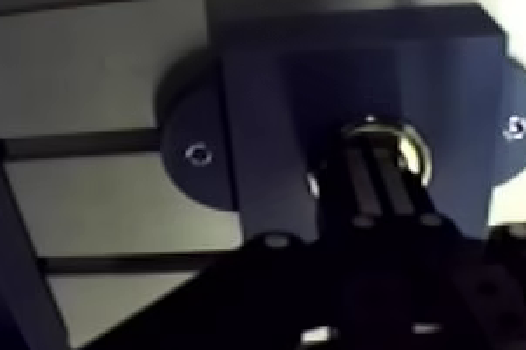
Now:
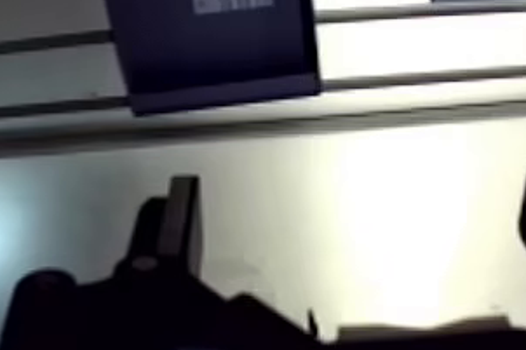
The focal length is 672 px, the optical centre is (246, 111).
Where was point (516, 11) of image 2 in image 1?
hidden
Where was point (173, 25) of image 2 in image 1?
out of view
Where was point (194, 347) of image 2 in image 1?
on the gripper
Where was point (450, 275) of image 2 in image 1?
out of view
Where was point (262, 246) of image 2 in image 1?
out of view
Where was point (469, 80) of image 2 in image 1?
out of view
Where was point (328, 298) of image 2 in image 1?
out of view
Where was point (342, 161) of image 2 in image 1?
out of view
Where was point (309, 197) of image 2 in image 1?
out of view
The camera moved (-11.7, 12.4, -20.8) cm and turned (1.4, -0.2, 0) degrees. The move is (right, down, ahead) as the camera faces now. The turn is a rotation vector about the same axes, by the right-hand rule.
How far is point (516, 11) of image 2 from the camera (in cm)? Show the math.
Same point in image 1: hidden, so can't triangulate
Depth by eye ≈ 43.5 cm
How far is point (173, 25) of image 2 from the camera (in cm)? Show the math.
Same point in image 1: out of view, so can't triangulate
Depth by eye ≈ 43.3 cm
